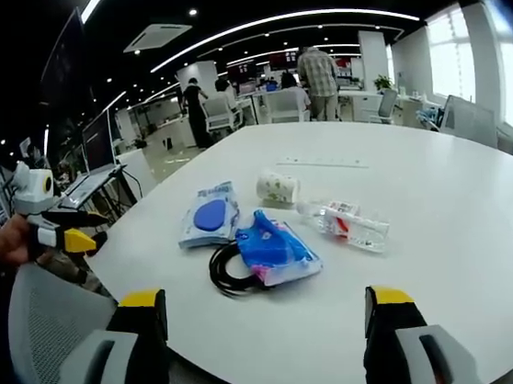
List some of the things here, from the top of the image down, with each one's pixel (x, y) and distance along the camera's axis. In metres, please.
1. green potted plant: [382, 82], 2.306 m
2. gray mesh chair: [283, 106], 2.367 m
3. gray mesh chair: [383, 115], 1.851 m
4. gray mesh chair: [220, 116], 2.765 m
5. blue white wipes pack: [213, 215], 0.417 m
6. clear plastic bottle: [344, 220], 0.286 m
7. blue white wipes pack: [270, 249], 0.275 m
8. black coiled cable: [229, 285], 0.270 m

